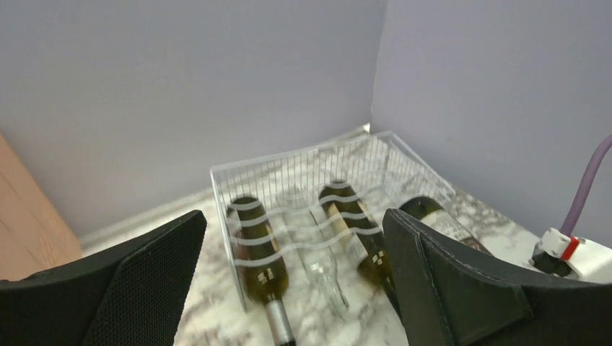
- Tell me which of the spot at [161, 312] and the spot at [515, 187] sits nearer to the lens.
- The spot at [161, 312].
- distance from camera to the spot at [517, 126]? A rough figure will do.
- About 24 in.
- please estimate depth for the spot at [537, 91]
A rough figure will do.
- About 22 in.
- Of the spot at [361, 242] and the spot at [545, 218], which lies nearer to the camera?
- The spot at [361, 242].
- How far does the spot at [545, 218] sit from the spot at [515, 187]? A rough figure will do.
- About 3 in.
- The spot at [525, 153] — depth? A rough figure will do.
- About 25 in.
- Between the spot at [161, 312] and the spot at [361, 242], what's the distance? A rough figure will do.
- About 17 in.
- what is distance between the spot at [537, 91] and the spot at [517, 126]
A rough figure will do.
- About 3 in.
